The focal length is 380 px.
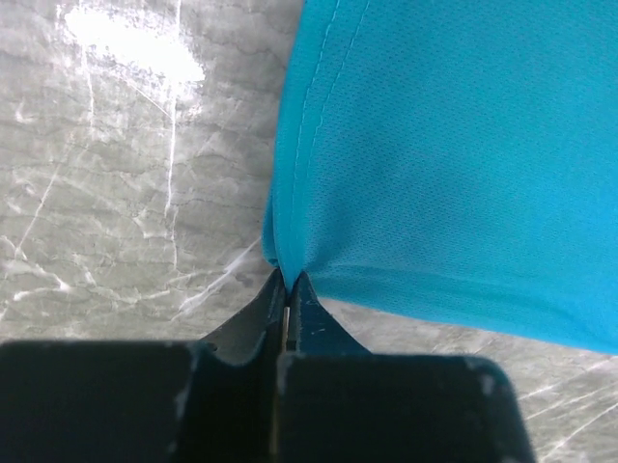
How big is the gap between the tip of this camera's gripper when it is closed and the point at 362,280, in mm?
28

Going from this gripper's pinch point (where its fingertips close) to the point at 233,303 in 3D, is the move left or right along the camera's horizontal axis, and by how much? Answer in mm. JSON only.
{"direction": "left", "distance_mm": 25}

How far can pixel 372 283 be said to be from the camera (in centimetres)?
15.2

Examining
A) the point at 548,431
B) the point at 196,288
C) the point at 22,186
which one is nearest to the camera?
the point at 22,186

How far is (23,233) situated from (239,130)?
3.40 inches

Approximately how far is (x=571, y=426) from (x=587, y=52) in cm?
26.1

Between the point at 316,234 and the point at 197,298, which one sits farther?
the point at 197,298

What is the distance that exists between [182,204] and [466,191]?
0.097 meters

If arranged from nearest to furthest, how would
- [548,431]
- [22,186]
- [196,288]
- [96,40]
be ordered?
[96,40] → [22,186] → [196,288] → [548,431]

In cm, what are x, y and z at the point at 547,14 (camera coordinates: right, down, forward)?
(6.3, -5.8, 9.9)

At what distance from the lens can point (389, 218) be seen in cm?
13.4

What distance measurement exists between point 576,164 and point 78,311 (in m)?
0.197

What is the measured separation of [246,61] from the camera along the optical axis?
0.102 metres

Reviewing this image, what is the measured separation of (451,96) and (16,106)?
0.124 metres

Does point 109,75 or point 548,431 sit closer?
point 109,75

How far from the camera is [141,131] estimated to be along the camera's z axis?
11.1 cm

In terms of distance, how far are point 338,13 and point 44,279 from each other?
0.459ft

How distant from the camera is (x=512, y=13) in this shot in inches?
3.85

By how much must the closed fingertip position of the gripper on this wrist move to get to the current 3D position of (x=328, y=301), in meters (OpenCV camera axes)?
(0.015, 0.011, 0.013)

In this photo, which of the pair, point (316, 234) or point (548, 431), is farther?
point (548, 431)

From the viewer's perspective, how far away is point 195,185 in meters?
0.124

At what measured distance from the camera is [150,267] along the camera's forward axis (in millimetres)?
144

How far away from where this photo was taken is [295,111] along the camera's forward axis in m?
0.111

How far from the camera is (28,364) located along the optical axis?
3.3 centimetres

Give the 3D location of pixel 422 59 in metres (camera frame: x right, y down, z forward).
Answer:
(0.032, -0.048, 0.103)

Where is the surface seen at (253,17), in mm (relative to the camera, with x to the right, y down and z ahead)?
(-14, -55, 96)

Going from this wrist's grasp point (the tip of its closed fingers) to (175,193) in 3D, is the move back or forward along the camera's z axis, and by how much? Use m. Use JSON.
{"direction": "back", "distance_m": 0.024}
